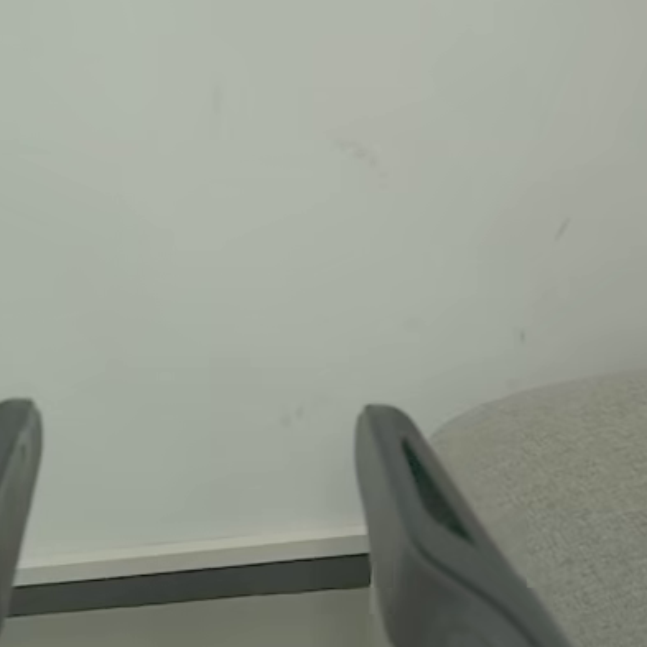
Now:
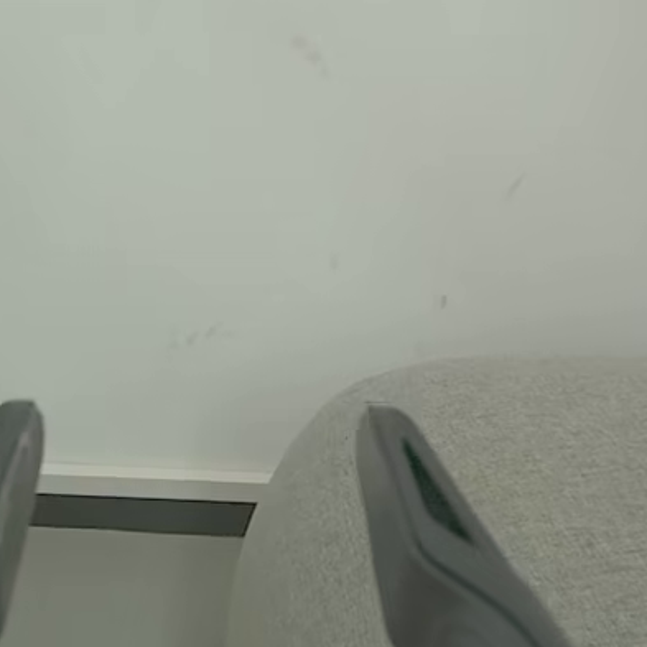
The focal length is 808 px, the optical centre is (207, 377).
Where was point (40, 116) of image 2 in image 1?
[143, 249]
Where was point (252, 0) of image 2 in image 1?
[301, 124]
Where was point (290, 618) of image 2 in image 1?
hidden
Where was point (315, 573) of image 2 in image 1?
hidden
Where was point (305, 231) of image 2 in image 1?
[382, 301]
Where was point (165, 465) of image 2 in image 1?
[296, 528]
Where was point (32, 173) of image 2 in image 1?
[143, 297]
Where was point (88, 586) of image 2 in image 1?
out of view
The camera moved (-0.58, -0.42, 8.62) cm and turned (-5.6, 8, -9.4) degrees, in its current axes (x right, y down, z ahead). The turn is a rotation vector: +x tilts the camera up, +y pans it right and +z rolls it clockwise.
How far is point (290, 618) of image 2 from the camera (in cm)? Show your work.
Same point in image 1: hidden, so can't triangulate
Depth: about 32.2 cm
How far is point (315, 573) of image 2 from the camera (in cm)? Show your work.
Same point in image 1: hidden, so can't triangulate
Depth: about 31.8 cm
